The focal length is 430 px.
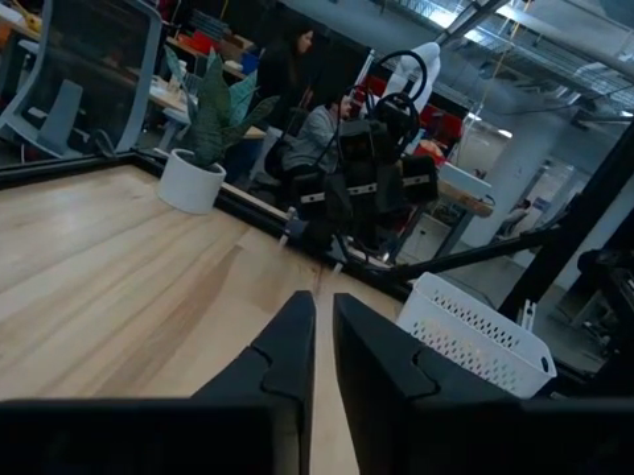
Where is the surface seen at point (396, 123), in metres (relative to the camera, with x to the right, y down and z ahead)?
(0.111, -0.160, 0.611)

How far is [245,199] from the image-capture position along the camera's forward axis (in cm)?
82.9

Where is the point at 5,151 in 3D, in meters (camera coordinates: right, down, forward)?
(-1.885, -0.525, 2.437)

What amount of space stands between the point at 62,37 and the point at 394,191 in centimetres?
157.9

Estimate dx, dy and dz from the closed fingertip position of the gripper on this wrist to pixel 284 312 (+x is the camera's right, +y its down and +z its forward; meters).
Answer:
(-0.009, -0.004, -0.018)

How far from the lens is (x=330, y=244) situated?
0.79 meters

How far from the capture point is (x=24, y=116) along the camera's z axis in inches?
61.85

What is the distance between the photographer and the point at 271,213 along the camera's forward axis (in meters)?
0.84

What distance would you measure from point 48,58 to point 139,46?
1.269 ft

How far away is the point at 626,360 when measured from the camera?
2.619 feet

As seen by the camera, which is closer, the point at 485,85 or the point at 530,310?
the point at 530,310

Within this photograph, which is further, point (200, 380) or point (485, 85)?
point (485, 85)

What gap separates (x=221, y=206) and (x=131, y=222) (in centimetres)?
24.1

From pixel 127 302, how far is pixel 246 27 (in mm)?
4816

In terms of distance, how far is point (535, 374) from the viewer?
52.7 centimetres

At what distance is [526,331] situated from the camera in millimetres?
661

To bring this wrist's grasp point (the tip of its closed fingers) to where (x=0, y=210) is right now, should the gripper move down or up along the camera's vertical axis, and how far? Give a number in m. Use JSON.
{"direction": "up", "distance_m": 0.048}

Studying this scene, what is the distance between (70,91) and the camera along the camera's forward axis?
1.55 metres

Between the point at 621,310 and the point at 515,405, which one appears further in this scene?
the point at 621,310

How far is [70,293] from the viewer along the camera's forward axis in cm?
36.0

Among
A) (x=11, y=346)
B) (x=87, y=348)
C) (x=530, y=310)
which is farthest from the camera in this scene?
(x=530, y=310)

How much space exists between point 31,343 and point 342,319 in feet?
0.97

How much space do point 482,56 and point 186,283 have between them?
5.06 metres

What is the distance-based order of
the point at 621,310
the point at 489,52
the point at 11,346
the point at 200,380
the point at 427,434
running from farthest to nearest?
1. the point at 489,52
2. the point at 621,310
3. the point at 200,380
4. the point at 11,346
5. the point at 427,434

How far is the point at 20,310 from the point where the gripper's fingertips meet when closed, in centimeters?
31.1

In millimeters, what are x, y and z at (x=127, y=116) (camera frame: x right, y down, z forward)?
(-746, -475, 1628)

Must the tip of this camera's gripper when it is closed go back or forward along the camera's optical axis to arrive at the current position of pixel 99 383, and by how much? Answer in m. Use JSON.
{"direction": "forward", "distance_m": 0.182}
